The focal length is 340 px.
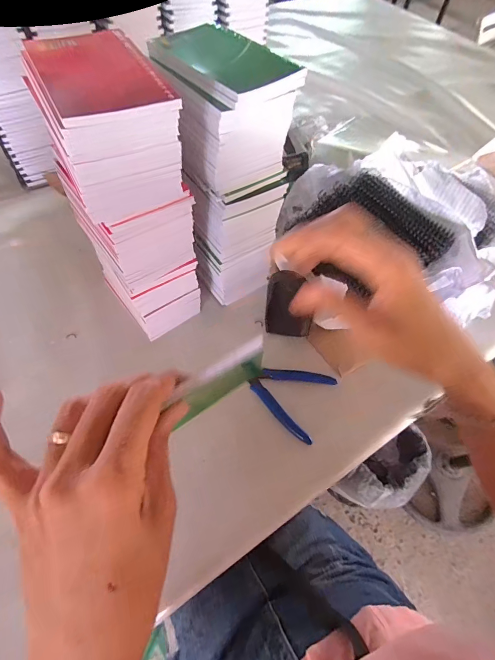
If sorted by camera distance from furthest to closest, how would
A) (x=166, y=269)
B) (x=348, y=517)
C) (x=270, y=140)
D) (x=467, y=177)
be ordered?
(x=348, y=517)
(x=467, y=177)
(x=166, y=269)
(x=270, y=140)

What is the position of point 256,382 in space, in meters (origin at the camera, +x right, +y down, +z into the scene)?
(0.012, 0.067, 0.424)

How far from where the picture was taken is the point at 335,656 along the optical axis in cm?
33.2

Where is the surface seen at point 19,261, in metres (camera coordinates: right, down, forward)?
(-0.338, -0.101, 0.500)

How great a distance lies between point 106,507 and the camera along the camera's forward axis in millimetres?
139

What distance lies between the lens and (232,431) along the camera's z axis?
0.40 meters

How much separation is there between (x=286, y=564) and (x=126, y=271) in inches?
16.74

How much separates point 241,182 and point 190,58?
11.3 centimetres

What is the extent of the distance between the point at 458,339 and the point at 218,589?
456mm

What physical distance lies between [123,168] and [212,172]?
0.284 ft

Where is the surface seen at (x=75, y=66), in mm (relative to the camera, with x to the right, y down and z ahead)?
(-142, -217, 277)

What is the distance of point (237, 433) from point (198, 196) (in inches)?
10.84

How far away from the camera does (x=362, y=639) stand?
340mm

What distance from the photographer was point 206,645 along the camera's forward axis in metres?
0.42

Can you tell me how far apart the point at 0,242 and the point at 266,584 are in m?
0.62

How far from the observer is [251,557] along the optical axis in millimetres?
467

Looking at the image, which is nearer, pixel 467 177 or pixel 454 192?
pixel 454 192

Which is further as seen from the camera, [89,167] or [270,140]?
[270,140]

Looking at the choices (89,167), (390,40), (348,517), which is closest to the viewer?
(89,167)

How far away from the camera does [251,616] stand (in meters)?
0.43

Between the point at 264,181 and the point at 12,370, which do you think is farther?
the point at 12,370

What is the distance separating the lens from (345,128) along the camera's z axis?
2.364ft

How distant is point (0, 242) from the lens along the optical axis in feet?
1.67
